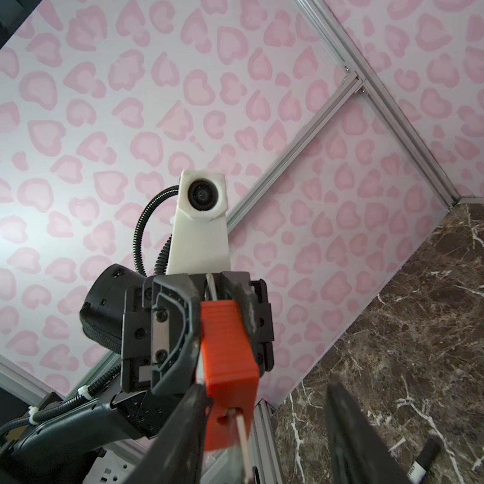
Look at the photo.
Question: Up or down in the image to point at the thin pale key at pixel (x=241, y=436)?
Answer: down

